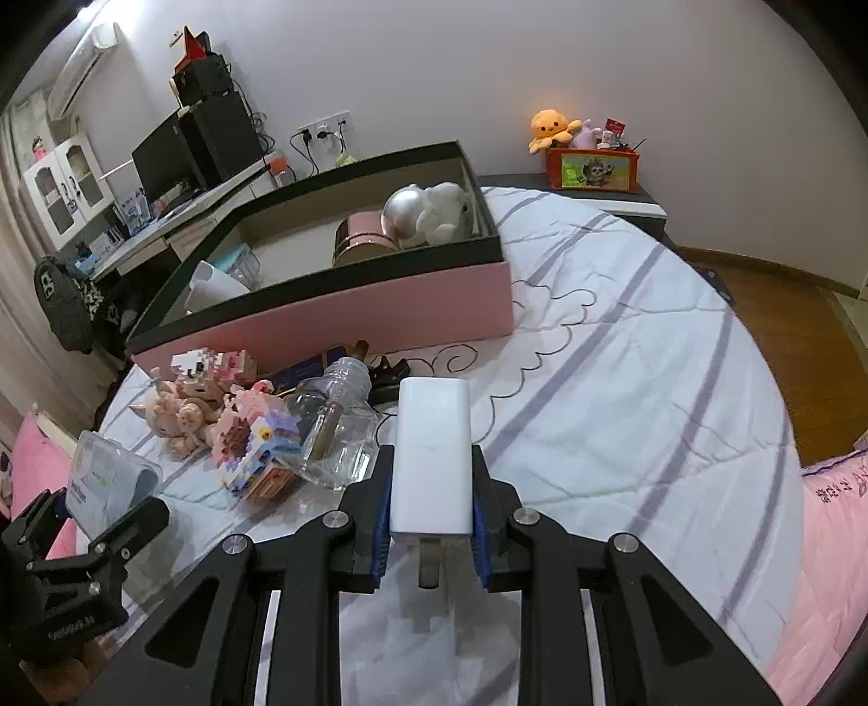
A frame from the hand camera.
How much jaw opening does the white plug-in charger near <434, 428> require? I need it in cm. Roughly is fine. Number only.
2
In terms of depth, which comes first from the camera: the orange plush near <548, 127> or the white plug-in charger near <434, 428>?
white plug-in charger
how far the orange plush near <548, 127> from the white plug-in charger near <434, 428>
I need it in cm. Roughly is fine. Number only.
117
